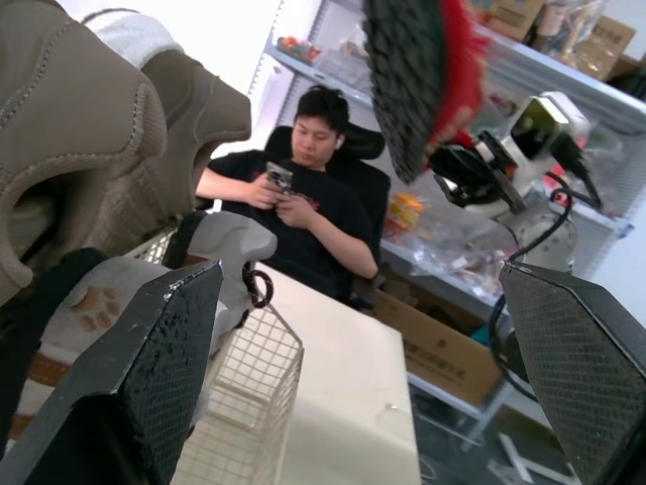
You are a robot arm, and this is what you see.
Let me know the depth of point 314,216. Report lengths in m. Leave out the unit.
1.174
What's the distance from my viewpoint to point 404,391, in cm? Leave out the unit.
60.1
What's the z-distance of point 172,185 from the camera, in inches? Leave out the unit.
10.0
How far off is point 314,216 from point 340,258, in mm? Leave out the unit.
152
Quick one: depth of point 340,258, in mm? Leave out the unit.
1213
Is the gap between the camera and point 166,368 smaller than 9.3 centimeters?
Yes.
